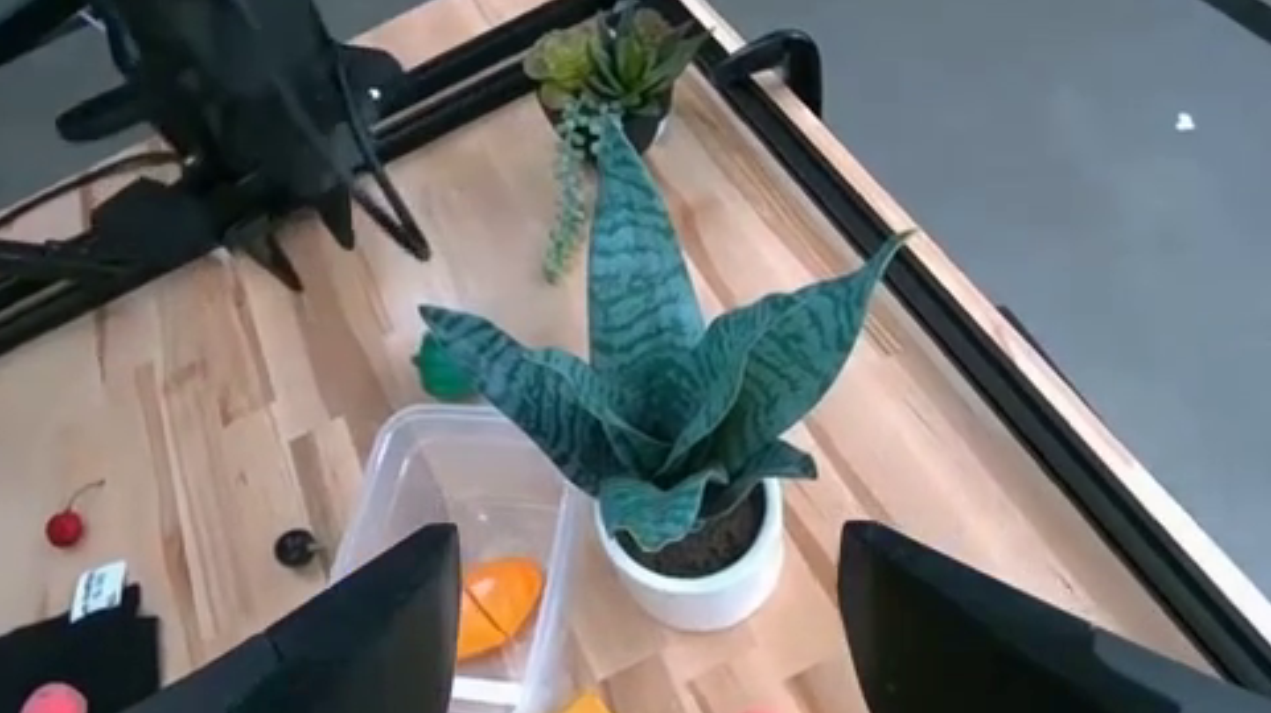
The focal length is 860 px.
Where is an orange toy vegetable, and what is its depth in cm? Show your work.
Pixel: (506, 579)
Edges: (500, 558), (500, 645)
Apparent size = 645 - 558 = 87 px
True size ≈ 4.9 cm
Depth = focal length * true size / apparent size = 860 * 4.9 / 87 = 48.4 cm
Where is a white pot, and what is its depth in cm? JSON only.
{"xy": [712, 603], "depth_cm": 43.3}
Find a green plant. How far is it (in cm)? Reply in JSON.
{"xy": [754, 368], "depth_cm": 33.6}
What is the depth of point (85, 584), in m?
0.574
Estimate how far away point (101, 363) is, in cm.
68.0
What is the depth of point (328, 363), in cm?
62.7
